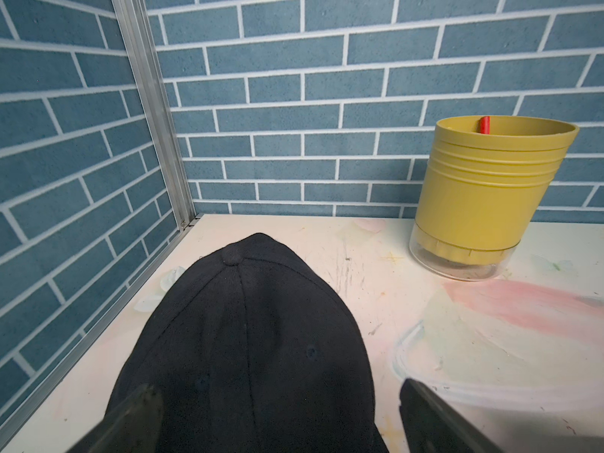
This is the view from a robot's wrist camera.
The difference in camera distance, the spot at pixel column 281, row 111 minus the spot at pixel column 67, row 382, is 23.6cm.
The spot at pixel column 499, row 339 lies at a distance from the spot at pixel column 347, row 178 of about 31.0cm.
The spot at pixel column 347, row 178 appears at a camera distance of 48.2cm.
The distance between the lens and the spot at pixel column 0, row 351 is 22.8cm.
In the real scene, the spot at pixel column 211, row 322 and the spot at pixel column 0, row 351 are separated by 29.1cm, point to point.
